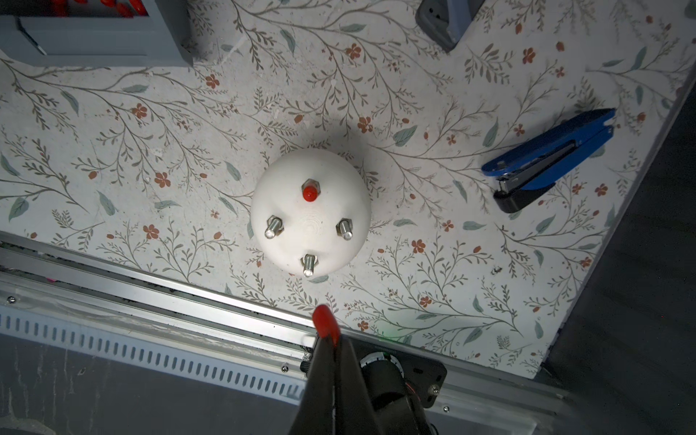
forward distance from the gripper tips along the gripper's pointing direction to the protruding screw at x=274, y=228 ... 9.8 cm.
wrist-cam gripper alignment to the grey bin at x=78, y=41 ... Left by 23.3 cm; up by 11.9 cm.
the protruding screw at x=274, y=228 horizontal side vs hand ... Left.
the grey bin at x=78, y=41 depth estimate ... 21.6 cm.
